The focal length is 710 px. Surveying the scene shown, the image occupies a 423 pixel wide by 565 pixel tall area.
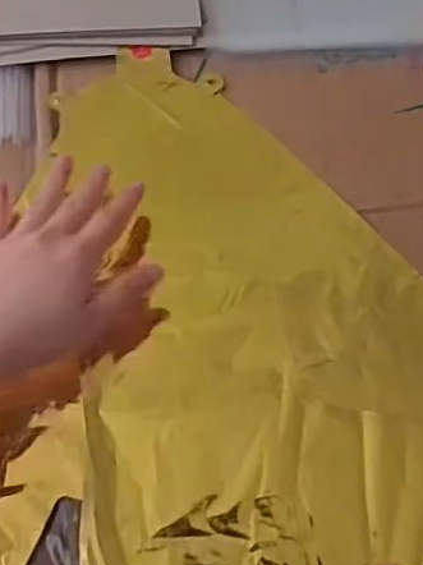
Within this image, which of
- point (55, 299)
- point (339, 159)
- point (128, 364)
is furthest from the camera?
point (339, 159)

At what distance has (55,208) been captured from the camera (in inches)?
17.11

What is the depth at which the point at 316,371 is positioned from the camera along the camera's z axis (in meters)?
0.437

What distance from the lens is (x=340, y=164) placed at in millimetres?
497

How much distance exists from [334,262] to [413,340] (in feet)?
0.226

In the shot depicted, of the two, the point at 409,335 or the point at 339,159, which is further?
the point at 339,159

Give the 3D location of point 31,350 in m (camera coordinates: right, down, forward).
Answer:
(-0.093, 0.034, 0.383)

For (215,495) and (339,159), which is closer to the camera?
(215,495)

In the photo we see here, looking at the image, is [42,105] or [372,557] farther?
[42,105]

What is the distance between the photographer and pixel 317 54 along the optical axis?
1.754ft

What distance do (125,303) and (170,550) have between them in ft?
0.441

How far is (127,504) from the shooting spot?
0.410 metres

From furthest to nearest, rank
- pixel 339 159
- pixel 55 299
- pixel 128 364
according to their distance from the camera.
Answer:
pixel 339 159 → pixel 128 364 → pixel 55 299

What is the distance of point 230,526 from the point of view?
409mm

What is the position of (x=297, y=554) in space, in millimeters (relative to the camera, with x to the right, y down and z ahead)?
(47, 146, 404)

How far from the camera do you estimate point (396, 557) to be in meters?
0.403

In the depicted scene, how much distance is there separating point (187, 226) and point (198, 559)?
198 millimetres

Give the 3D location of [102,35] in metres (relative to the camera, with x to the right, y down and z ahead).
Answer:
(-0.083, -0.188, 0.530)

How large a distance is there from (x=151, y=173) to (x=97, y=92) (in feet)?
0.262

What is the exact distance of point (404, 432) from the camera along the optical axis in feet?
1.403

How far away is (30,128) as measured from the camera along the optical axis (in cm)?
50.4

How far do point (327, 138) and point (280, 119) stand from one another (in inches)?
1.48

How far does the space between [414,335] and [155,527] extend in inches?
7.50
